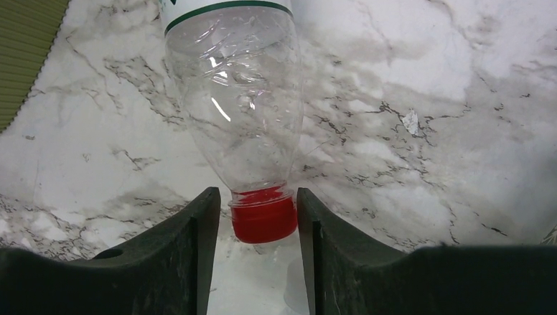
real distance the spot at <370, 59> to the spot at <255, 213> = 10.5 cm
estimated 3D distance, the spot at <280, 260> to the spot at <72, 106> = 17.1 cm
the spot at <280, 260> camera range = 19.1 cm
